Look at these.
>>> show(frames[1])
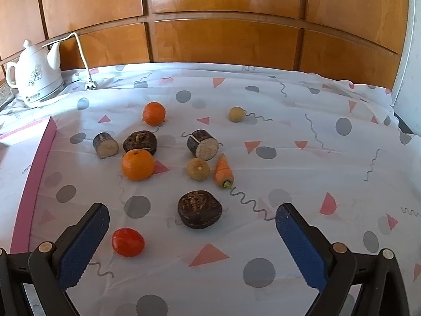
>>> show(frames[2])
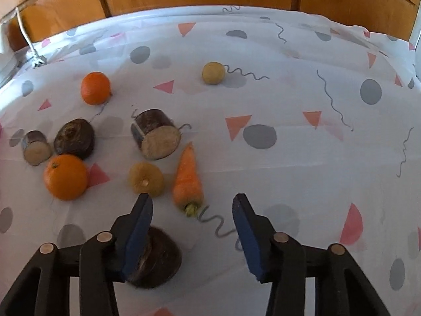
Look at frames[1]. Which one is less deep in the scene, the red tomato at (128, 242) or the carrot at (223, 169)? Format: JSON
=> {"answer": "red tomato"}
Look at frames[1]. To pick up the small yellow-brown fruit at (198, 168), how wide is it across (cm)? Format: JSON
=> {"answer_cm": 3.0}
